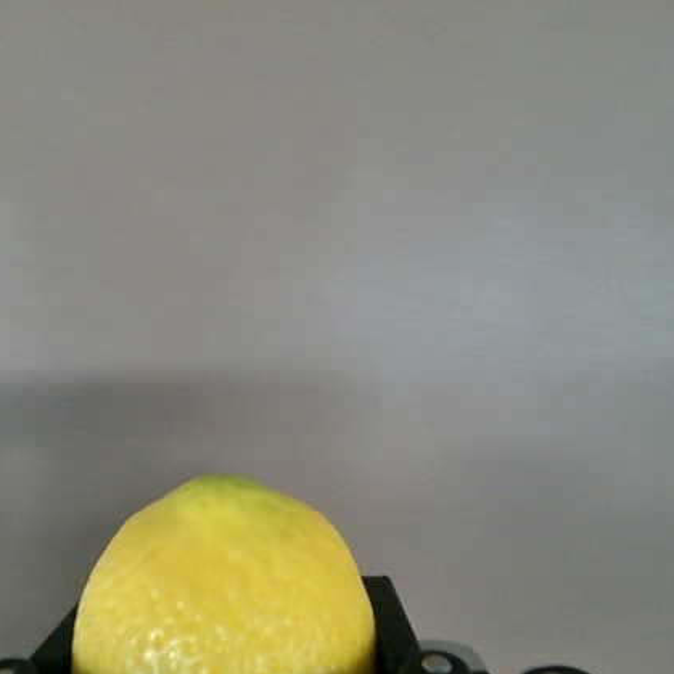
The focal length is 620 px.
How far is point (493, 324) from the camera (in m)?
0.270
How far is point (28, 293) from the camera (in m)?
0.277
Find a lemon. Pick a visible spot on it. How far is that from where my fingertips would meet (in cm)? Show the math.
Where the fingertips would meet: at (242, 599), depth ≈ 16.4 cm
Lemon: at (224, 636), depth ≈ 11.1 cm
Ahead = object depth - fingertip depth = 11.1 - 16.4 = -5.3 cm
Right of the fingertips ≈ 0.0 cm
Down from the fingertips ≈ -1.2 cm
Distance = √(ahead² + right² + down²) = √((-5.3)² + 0.0² + (-1.2)²) = 5.4 cm
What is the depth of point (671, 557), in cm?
26.9
